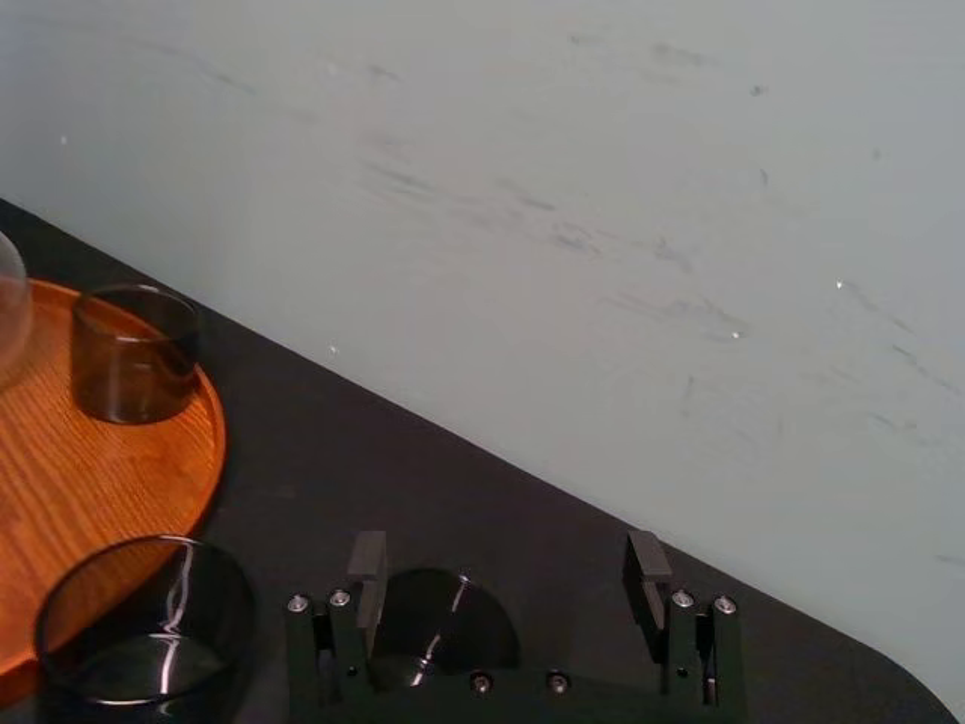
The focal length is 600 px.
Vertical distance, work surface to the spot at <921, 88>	12.3 inches
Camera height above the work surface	9.6 inches
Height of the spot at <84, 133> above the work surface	3.5 inches
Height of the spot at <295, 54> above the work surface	8.3 inches
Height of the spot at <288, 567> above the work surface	0.0 inches
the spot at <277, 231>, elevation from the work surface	3.3 inches
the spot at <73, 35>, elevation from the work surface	6.3 inches
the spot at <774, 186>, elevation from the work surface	9.6 inches
